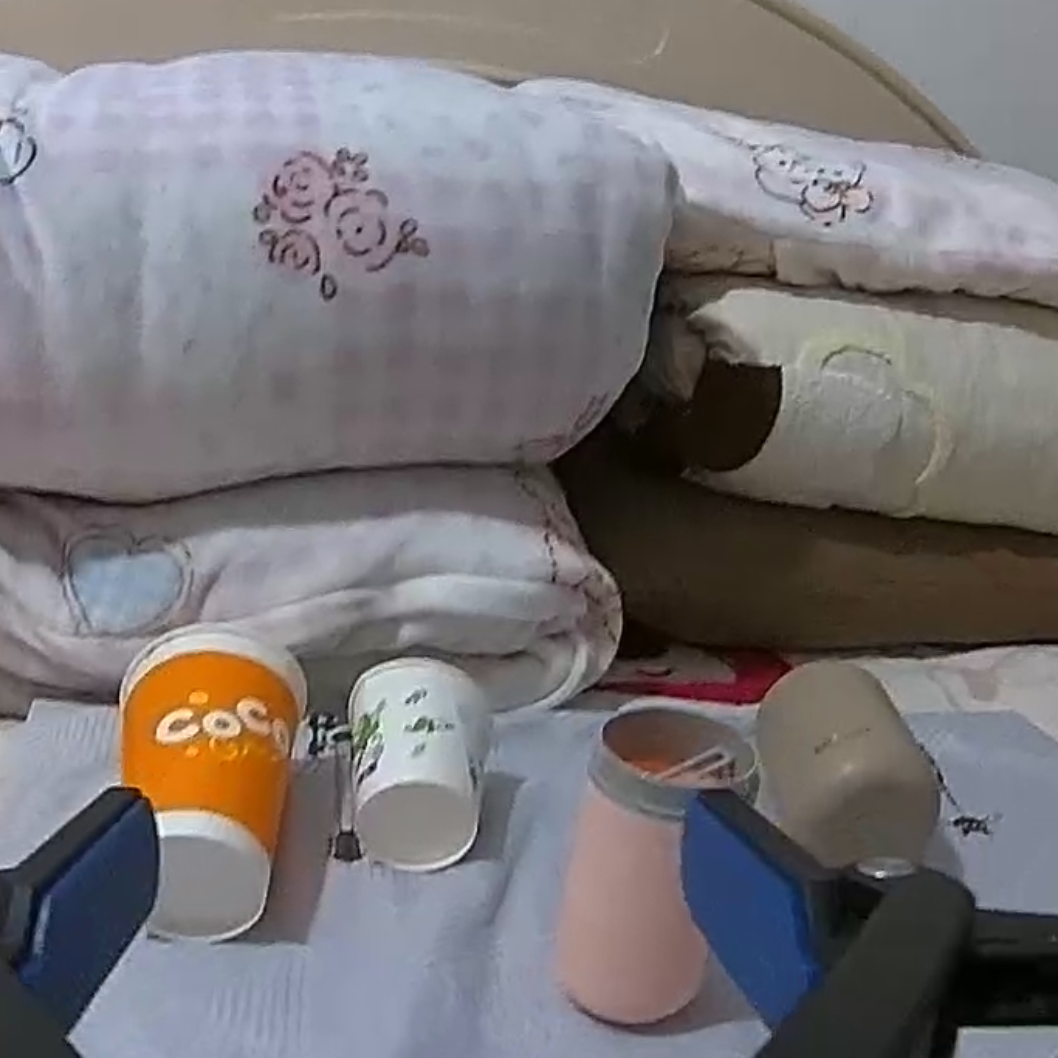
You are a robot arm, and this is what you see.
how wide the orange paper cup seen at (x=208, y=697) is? To grasp the orange paper cup seen at (x=208, y=697), the gripper must open about 2.7 in.
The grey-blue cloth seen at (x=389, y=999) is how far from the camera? The grey-blue cloth seen at (x=389, y=999) appears at a camera distance of 16.2 in.
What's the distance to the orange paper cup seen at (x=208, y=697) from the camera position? From where the picture was taken, the orange paper cup seen at (x=208, y=697) is about 19.1 in away.
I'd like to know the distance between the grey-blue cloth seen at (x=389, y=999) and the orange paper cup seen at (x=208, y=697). Straight-line distance, the grey-blue cloth seen at (x=389, y=999) to the orange paper cup seen at (x=208, y=697): 5.9 in.
